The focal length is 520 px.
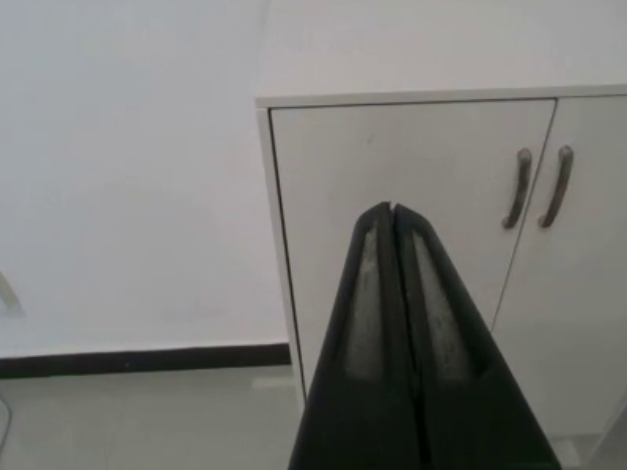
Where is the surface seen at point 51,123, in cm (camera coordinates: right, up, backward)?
(-33.8, 14.4, -70.0)

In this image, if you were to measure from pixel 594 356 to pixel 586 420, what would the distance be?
7.08 inches

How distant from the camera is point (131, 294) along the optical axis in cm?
91.6

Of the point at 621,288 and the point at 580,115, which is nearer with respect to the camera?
the point at 580,115

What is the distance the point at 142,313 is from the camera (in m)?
0.95

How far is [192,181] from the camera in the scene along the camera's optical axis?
2.489 ft

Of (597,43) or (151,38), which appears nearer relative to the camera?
(597,43)

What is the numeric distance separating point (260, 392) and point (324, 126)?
0.73 meters

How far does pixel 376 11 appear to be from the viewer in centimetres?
52.8

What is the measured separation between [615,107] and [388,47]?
192mm

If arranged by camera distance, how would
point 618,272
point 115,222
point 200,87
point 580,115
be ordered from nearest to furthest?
point 580,115 < point 618,272 < point 200,87 < point 115,222

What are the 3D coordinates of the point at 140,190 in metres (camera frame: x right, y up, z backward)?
(-0.248, 0.064, -0.770)

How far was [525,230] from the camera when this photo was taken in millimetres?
485

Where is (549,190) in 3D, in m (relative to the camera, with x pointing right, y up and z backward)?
(0.212, 0.040, -0.454)

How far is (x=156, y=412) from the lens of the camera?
0.99m

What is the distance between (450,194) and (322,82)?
0.15 metres

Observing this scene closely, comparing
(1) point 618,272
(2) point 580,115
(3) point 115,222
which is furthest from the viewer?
(3) point 115,222

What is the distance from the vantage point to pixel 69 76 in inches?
25.92

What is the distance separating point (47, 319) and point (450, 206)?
0.79m

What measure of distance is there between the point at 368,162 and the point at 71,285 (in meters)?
0.67

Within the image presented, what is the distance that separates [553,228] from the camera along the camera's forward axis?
1.590ft

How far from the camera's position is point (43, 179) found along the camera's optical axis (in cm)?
75.8
